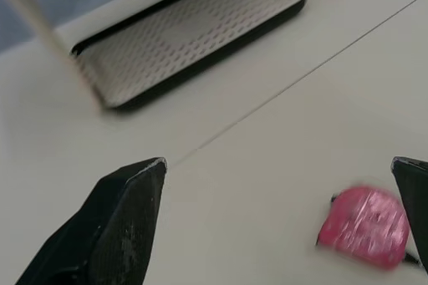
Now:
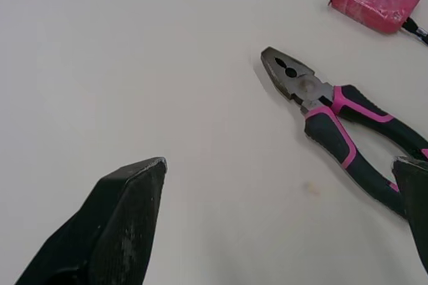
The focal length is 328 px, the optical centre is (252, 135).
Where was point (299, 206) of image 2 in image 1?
out of view
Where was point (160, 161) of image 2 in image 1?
on the gripper
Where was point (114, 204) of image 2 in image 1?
on the gripper
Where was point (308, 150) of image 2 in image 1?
out of view
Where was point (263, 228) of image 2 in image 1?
out of view
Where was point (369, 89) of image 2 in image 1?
out of view
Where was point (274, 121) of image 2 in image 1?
out of view
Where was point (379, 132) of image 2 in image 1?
out of view
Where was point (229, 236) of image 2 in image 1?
out of view
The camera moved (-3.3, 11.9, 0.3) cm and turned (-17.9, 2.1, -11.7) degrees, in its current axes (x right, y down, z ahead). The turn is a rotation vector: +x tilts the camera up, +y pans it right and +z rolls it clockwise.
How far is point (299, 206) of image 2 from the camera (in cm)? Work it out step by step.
Match in image 1: out of view, so can't triangulate
Estimated depth ≈ 21.2 cm
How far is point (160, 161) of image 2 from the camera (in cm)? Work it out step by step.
Match in image 1: it moves with the camera, so can't triangulate
Estimated depth ≈ 9.6 cm
